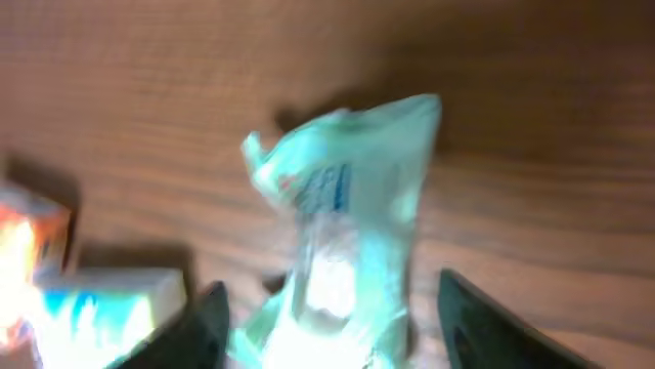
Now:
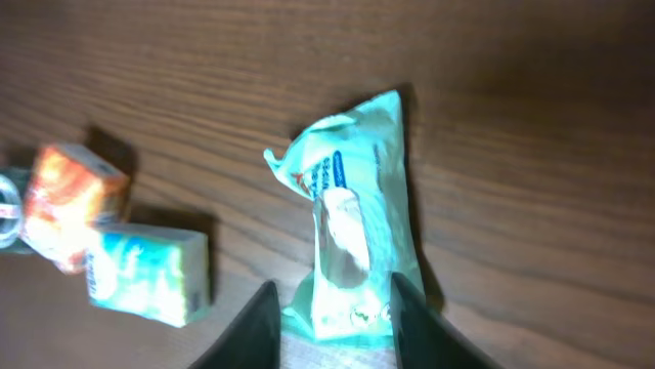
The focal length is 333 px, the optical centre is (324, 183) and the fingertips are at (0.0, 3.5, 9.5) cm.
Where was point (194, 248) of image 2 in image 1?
[168, 292]
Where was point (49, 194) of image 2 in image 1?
out of view
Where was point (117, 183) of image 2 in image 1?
[55, 221]
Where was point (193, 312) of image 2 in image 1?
out of view
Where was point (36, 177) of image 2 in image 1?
out of view
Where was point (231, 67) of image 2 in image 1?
[184, 56]
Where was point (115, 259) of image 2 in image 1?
[63, 325]
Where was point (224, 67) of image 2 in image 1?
[174, 57]
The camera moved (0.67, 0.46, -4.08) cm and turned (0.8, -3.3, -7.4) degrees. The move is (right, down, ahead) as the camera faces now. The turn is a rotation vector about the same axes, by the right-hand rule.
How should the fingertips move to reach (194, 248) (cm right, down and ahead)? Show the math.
Same point in image 1: (168, 292)
Lens distortion: small
Without the rotation = (168, 292) rotated by (-0.8, 3.3, 7.4) degrees = (178, 275)
Parallax in y = 275 - 248 = 27 px
Pixels from centre = 275 - 183 = 92 px
Depth = (focal length · move down - pixels from centre · move ahead) / parallax = (333 · 0.46 - 92 · (-4.08)) / 27 = (153.18 - (-375.36)) / 27 = 528.54 / 27 = 19.6 cm
Right of the camera = (x - centre x) · depth / focal length = (194 - 324) · 19.6 / 333 = -7.7 cm
Down from the camera = (y - centre y) · depth / focal length = (248 - 183) · 19.6 / 333 = 3.8 cm
From the fingertips = (right, down, depth) - fingertips = (-7.7, 3.8, 19.6) - (0.0, 3.5, 9.5) = (-7.7, 0.3, 10.1) cm
Between the fingers? no
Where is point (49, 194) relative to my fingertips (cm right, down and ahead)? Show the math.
Same point in image 1: out of view, so can't triangulate
Depth by eye ≈ 21.5 cm
Right of the camera ≈ -18.0 cm
Down from the camera ≈ 0.7 cm
From the fingertips = (right, down, depth) - fingertips = (-18.0, 0.7, 21.5) - (0.0, 3.5, 9.5) = (-18.0, -2.8, 12.0) cm
Between the fingers? no
